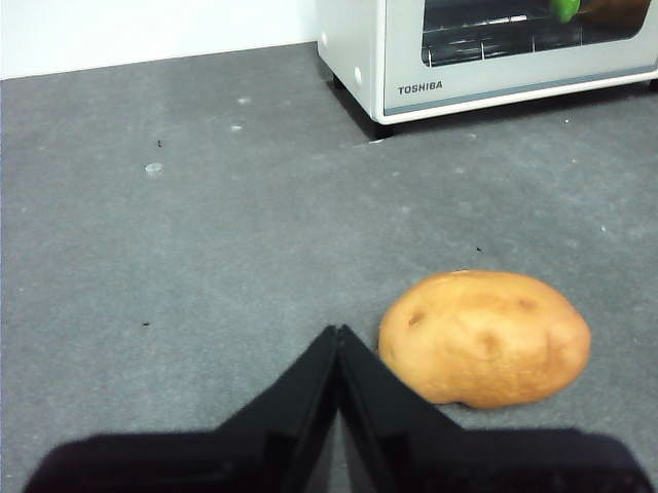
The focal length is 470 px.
Prompt: how long is the thing, the potato at x=483, y=338
Response: At its longest, the potato at x=483, y=338 measures roughly 9.3 cm.

Prompt: Can you estimate how wide the potato at x=483, y=338 actually is?
Response: The breadth of the potato at x=483, y=338 is about 6.3 cm.

Prompt: Estimate the distance from the camera to the potato at x=483, y=338.
Response: The range from the camera to the potato at x=483, y=338 is 19.9 cm.

Prompt: From where this photo was taken, how far away is the oven at x=483, y=61?
Response: The estimated depth of the oven at x=483, y=61 from the camera is 40.6 cm.

